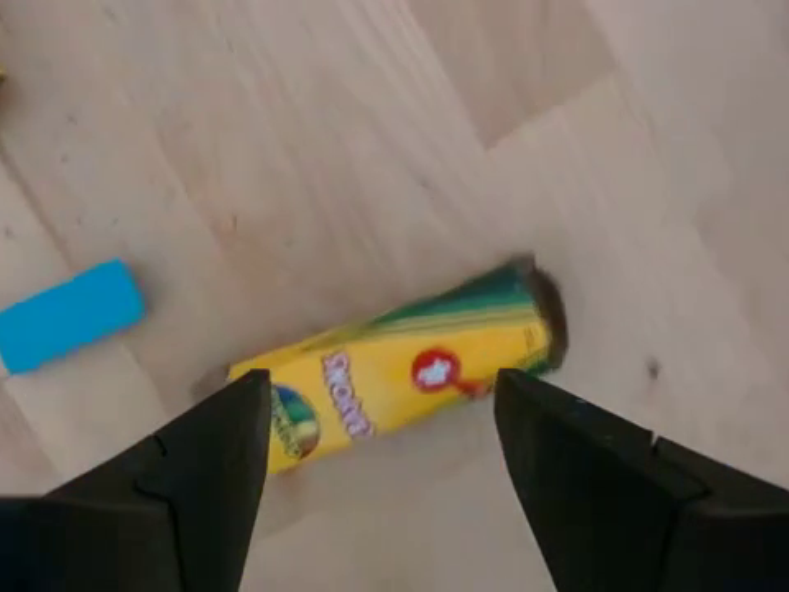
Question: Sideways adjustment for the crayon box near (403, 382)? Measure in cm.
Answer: Right by 1.1 cm.

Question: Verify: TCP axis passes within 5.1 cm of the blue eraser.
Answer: No.

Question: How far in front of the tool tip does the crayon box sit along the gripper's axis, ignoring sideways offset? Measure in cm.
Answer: About 4.7 cm.

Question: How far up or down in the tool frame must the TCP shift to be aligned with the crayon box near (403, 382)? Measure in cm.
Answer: Down by 2.4 cm.

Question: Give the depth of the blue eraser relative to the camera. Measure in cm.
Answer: About 17.5 cm.

